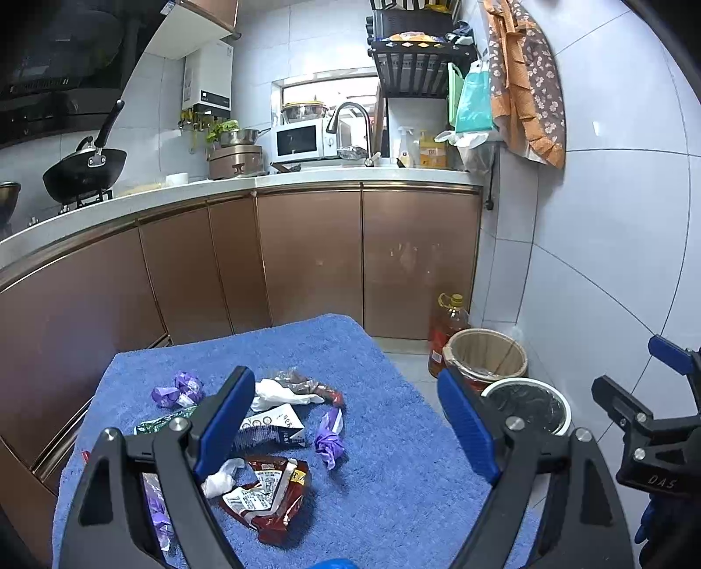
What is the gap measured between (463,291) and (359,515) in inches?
38.15

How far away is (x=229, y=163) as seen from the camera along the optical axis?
1.208 metres

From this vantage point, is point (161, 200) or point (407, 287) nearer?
point (161, 200)

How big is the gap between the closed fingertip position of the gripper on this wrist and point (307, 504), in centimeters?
22.0

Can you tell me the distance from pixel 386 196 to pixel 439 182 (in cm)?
20.8

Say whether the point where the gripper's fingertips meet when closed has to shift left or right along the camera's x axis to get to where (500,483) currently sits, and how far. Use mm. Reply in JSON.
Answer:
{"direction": "right", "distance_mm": 39}

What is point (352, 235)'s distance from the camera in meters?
1.028

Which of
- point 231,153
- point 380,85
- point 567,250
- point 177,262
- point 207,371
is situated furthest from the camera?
point 231,153

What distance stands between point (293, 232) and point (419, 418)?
905mm

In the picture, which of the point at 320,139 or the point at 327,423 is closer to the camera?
the point at 327,423

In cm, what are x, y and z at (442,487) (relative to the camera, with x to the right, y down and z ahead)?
(10.8, 21.9, 23.3)

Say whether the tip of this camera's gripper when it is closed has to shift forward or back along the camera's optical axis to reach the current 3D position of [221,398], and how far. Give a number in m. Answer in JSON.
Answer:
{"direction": "back", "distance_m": 0.047}

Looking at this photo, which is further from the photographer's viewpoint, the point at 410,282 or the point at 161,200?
the point at 410,282

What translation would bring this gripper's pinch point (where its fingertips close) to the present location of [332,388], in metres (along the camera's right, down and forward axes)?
(-0.021, 0.103, 0.245)

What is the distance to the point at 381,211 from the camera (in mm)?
966

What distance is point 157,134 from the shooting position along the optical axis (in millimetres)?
925

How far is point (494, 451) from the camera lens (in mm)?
61

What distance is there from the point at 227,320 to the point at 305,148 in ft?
3.550

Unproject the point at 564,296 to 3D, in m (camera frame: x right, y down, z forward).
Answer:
(0.574, 0.004, 0.540)

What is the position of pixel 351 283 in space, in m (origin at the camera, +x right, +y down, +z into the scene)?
(0.017, -0.047, 1.112)

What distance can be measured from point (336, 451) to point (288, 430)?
0.207 ft

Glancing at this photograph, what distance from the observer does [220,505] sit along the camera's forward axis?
0.204m

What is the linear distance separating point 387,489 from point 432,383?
0.844 m

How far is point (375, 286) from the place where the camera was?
1095mm

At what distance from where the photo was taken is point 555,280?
587mm

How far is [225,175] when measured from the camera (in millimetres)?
1226

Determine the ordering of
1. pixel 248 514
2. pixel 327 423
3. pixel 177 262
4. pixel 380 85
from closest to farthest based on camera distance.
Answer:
pixel 248 514
pixel 327 423
pixel 177 262
pixel 380 85
